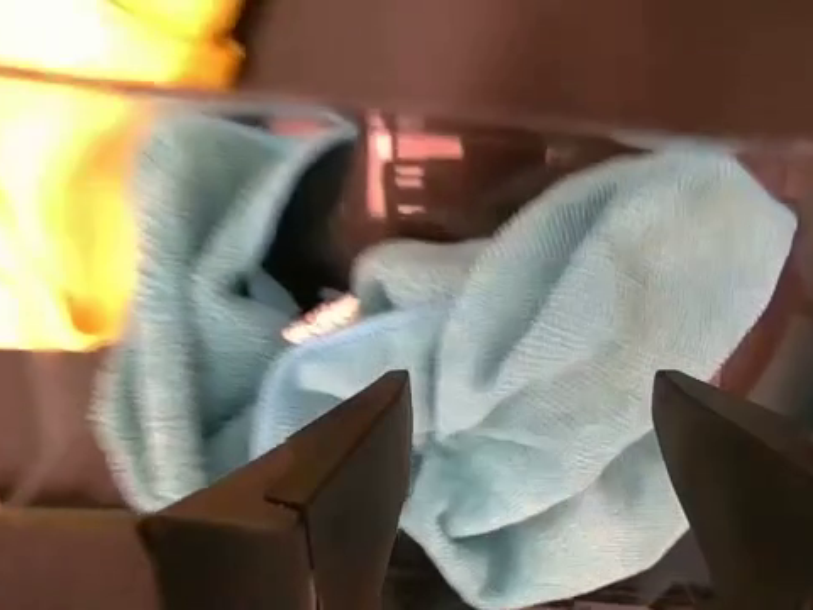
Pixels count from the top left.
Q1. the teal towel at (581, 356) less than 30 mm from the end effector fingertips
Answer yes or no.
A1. No

